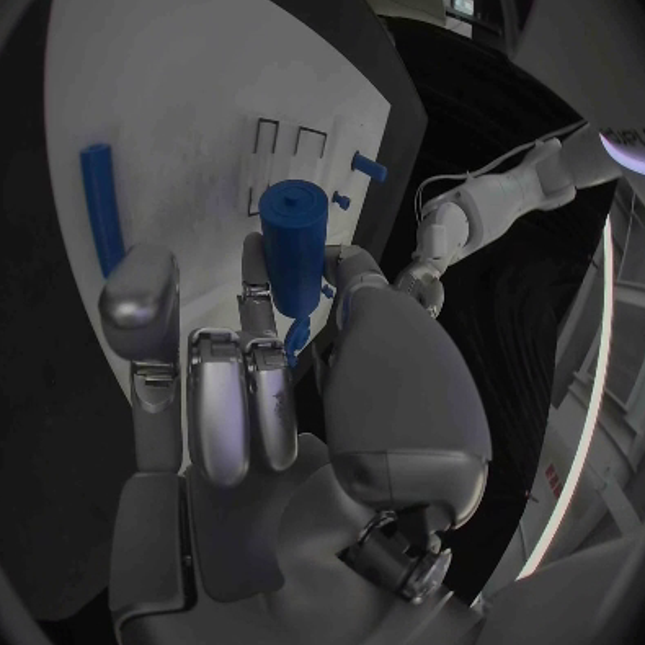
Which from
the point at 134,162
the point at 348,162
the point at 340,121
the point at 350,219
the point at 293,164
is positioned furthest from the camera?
the point at 350,219

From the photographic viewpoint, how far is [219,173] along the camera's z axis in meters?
0.12

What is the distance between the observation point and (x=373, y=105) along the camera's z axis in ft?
0.76

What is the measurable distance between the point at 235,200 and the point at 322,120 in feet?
0.35

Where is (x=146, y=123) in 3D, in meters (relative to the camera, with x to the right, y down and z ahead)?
(-0.081, -0.075, 0.065)

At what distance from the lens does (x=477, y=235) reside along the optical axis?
1.146ft

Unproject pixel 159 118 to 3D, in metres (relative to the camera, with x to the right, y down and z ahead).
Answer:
(-0.077, -0.080, 0.069)

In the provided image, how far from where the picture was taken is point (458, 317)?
937 mm

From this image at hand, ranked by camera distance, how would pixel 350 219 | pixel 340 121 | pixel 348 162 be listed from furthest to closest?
pixel 350 219
pixel 348 162
pixel 340 121

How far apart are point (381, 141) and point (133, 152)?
35.1 cm

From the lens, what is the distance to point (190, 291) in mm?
140

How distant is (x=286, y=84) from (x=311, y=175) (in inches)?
2.50

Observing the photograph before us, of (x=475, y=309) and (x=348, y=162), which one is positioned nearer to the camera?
(x=348, y=162)

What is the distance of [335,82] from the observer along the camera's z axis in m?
0.16

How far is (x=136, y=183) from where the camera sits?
0.247 ft

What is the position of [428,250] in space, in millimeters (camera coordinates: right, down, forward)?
(187, -98, 354)

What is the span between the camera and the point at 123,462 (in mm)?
143

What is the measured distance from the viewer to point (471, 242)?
14.49 inches

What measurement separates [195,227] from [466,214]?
0.44 m

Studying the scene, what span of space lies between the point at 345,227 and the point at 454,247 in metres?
0.21

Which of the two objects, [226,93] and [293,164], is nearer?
[226,93]

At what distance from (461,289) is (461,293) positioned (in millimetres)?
12

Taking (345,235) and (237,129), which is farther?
(345,235)
